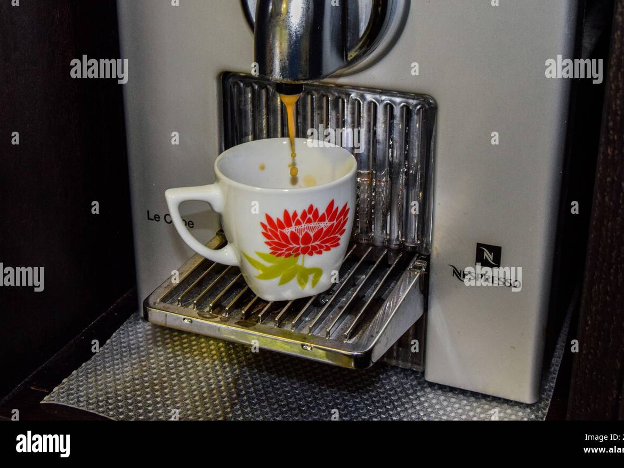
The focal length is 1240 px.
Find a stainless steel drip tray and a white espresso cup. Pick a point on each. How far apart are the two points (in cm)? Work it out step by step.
Stainless steel drip tray: at (306, 321), depth ≈ 56.7 cm
White espresso cup: at (278, 214), depth ≈ 55.3 cm
Difference across the image ≈ 5.1 cm
Depth difference = 56.7 − 55.3 = 1.4 cm
Total distance = √(difference across the image² + depth difference²) = √(5.1² + 1.4²) = 5.3 cm
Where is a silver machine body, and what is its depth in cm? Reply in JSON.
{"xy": [388, 45], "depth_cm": 57.3}
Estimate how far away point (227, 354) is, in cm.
65.5
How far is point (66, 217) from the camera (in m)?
0.654
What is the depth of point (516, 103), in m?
0.561
